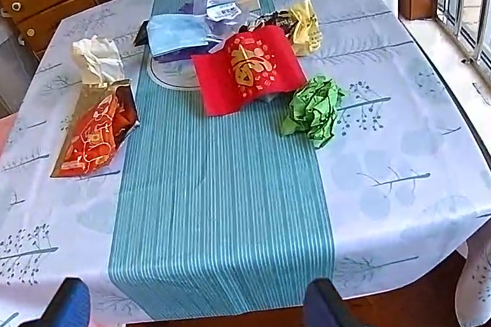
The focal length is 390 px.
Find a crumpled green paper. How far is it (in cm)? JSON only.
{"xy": [314, 107], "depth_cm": 38.2}
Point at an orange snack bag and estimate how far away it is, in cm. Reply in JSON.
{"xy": [97, 135], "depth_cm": 47.7}
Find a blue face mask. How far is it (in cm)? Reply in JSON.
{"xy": [180, 33], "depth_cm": 52.7}
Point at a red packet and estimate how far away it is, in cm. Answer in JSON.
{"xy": [250, 71], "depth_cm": 43.6}
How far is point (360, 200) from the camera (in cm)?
35.0
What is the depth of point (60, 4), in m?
1.221
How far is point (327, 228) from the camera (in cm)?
34.5
